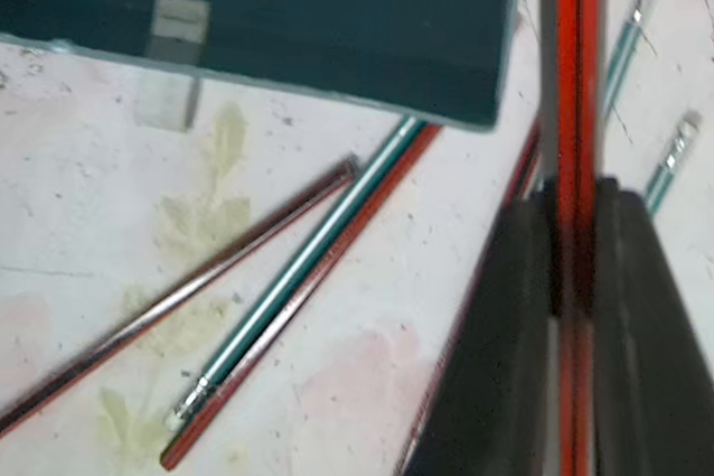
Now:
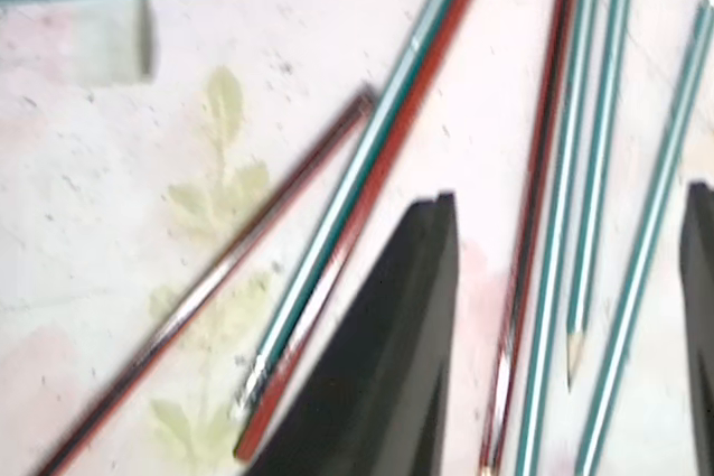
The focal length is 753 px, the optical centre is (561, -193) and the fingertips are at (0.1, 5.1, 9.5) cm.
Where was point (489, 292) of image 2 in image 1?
[415, 376]
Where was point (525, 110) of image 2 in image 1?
[485, 217]
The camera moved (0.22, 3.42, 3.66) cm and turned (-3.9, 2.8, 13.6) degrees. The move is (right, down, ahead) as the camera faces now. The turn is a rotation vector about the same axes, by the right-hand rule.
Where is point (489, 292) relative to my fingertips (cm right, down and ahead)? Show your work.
Same point in image 1: (415, 376)
Lens distortion: small, but non-square pixels can throw off triangulation
Depth by eye ≈ 26.0 cm
Right of the camera ≈ -2.5 cm
Down from the camera ≈ 15.6 cm
Offset = (right, down, depth) - fingertips = (-2.5, 15.6, 26.0) - (0.1, 5.1, 9.5) = (-2.6, 10.5, 16.5) cm
Is that point where the fingertips would close? no
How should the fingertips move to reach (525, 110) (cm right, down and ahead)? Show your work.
Same point in image 1: (485, 217)
Lens distortion: small, but non-square pixels can throw off triangulation
Depth by eye ≈ 27.0 cm
Right of the camera ≈ -1.3 cm
Down from the camera ≈ 10.1 cm
Offset = (right, down, depth) - fingertips = (-1.3, 10.1, 27.0) - (0.1, 5.1, 9.5) = (-1.4, 5.0, 17.5) cm
Is that point where the fingertips would close? no
